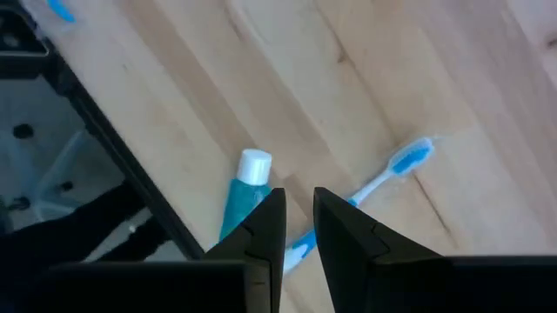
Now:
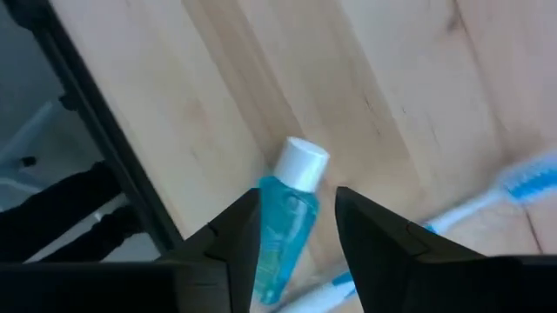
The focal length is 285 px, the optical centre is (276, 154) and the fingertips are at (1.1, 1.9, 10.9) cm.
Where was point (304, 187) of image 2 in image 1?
[258, 182]
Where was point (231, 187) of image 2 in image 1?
[212, 188]
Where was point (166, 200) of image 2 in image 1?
[174, 205]
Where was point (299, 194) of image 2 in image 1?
[256, 187]
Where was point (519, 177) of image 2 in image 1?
[400, 157]
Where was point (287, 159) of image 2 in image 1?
[245, 166]
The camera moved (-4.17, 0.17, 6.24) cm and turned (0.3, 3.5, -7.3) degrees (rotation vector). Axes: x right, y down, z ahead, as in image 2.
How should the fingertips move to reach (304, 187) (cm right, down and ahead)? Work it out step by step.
Same point in image 1: (258, 182)
Lens distortion: small
With the camera's turn undone = (258, 182) rotated by (-0.3, -3.5, 7.3) degrees = (237, 180)
Parallax in x = 237 - 304 = -67 px
Pixels from centre = 237 - 276 = -39 px
Depth = (focal length · move right - pixels from centre · move ahead) / parallax = (285 · (-4.17) - (-39) · 6.24) / (-67) = (-1188.45 - (-243.36)) / (-67) = -945.09 / (-67) = 14.1 cm
Right of the camera = (x - centre x) · depth / focal length = (304 - 276) · 14.1 / 285 = 1.4 cm
Down from the camera = (y - centre y) · depth / focal length = (187 - 154) · 14.1 / 285 = 1.6 cm
From the fingertips = (right, down, depth) - fingertips = (1.4, 1.6, 14.1) - (1.1, 1.9, 10.9) = (0.3, -0.3, 3.2) cm
Between the fingers? no
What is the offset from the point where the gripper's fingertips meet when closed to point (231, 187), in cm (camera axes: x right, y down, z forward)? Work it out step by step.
Same point in image 1: (212, 188)
Lens distortion: small
With the camera's turn undone = (212, 188) rotated by (-0.3, -3.5, 7.3) degrees = (189, 180)
Parallax in x = 189 - 231 = -42 px
Pixels from centre = 189 - 276 = -87 px
Depth = (focal length · move right - pixels from centre · move ahead) / parallax = (285 · (-4.17) - (-87) · 6.24) / (-42) = (-1188.45 - (-542.88)) / (-42) = -645.57 / (-42) = 15.4 cm
Right of the camera = (x - centre x) · depth / focal length = (231 - 276) · 15.4 / 285 = -2.4 cm
Down from the camera = (y - centre y) · depth / focal length = (187 - 154) · 15.4 / 285 = 1.8 cm
From the fingertips = (right, down, depth) - fingertips = (-2.4, 1.8, 15.4) - (1.1, 1.9, 10.9) = (-3.5, -0.1, 4.5) cm
Between the fingers? no
